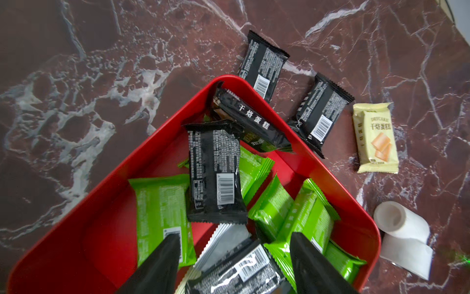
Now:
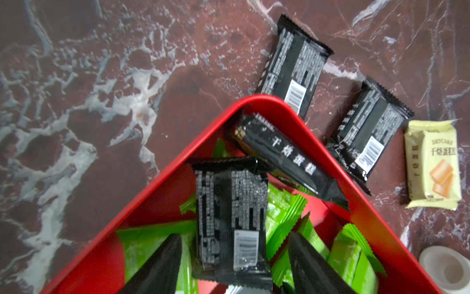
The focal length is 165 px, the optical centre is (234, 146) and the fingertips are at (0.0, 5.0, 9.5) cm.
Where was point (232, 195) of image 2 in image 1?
[213, 146]
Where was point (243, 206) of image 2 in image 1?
[222, 155]
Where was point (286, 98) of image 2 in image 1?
[254, 87]
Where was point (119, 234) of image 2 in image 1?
[131, 183]
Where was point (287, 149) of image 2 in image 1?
[249, 112]
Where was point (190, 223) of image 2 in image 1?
[185, 176]
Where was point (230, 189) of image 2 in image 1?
[212, 142]
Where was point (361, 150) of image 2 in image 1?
[315, 125]
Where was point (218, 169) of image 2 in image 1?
[204, 129]
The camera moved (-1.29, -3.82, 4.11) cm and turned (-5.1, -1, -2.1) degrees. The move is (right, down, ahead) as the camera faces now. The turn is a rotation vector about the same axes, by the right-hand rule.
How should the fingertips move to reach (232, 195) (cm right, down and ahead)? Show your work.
Same point in image 1: (213, 146)
Lens distortion: small
With the camera's turn undone = (213, 146) rotated by (5.1, 1, 2.1) degrees = (216, 131)
Parallax in y = 131 − 195 = -64 px
Pixels from centre = 131 − 146 = -15 px
Depth = (focal length × move down − pixels from centre × move ahead) ÷ parallax = (165 × (-3.82) − (-15) × 4.11) ÷ (-64) = (-630.3 − (-61.65)) ÷ (-64) = -568.65 ÷ (-64) = 8.9 cm
Right of the camera = (x − centre x) × depth ÷ focal length = (232 − 234) × 8.9 ÷ 165 = -0.1 cm
Down from the camera = (y − centre y) × depth ÷ focal length = (195 − 146) × 8.9 ÷ 165 = 2.6 cm
Offset = (right, down, depth) − fingertips = (-0.1, 2.6, 8.9) − (0.0, 5.0, 9.5) = (-0.1, -2.4, -0.6) cm
Is that point where the fingertips would close? no
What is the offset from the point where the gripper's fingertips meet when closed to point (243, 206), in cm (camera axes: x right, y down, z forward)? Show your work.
Same point in image 1: (222, 155)
Lens distortion: small
With the camera's turn undone = (222, 155) rotated by (5.1, 1, 2.1) degrees = (225, 140)
Parallax in y = 140 − 206 = -66 px
Pixels from centre = 140 − 146 = -6 px
Depth = (focal length × move down − pixels from centre × move ahead) ÷ parallax = (165 × (-3.82) − (-6) × 4.11) ÷ (-66) = (-630.3 − (-24.66)) ÷ (-66) = -605.64 ÷ (-66) = 9.2 cm
Right of the camera = (x − centre x) × depth ÷ focal length = (243 − 234) × 9.2 ÷ 165 = 0.5 cm
Down from the camera = (y − centre y) × depth ÷ focal length = (206 − 146) × 9.2 ÷ 165 = 3.3 cm
Offset = (right, down, depth) − fingertips = (0.5, 3.3, 9.2) − (0.0, 5.0, 9.5) = (0.5, -1.7, -0.3) cm
Is that point where the fingertips would close? no
